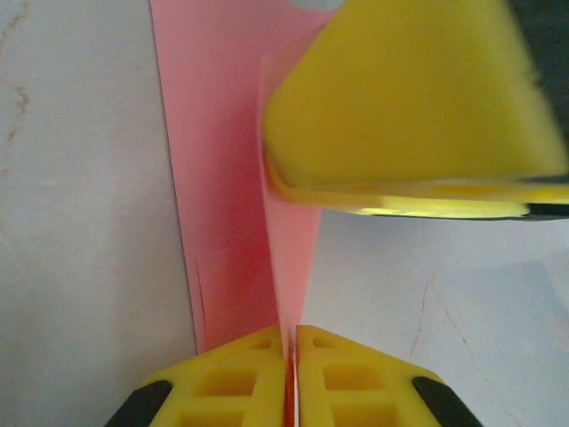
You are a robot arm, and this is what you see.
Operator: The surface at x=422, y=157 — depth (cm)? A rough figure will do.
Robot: The depth is 4 centimetres.
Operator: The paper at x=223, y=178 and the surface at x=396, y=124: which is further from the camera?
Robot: The paper at x=223, y=178 lies farther out.
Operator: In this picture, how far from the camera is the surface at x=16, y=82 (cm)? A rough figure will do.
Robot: Around 8 centimetres.
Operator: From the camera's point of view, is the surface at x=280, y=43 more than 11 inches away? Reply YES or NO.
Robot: NO
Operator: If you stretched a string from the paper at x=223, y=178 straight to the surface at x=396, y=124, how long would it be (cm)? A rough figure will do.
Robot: Around 7 centimetres.
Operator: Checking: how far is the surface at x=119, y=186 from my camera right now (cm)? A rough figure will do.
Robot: Its depth is about 9 centimetres.
